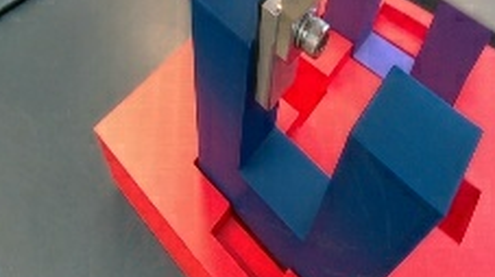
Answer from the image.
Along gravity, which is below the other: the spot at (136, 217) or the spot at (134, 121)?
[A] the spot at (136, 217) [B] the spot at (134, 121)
[A]
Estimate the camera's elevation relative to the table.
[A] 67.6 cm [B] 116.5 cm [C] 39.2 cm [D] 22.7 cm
[D]
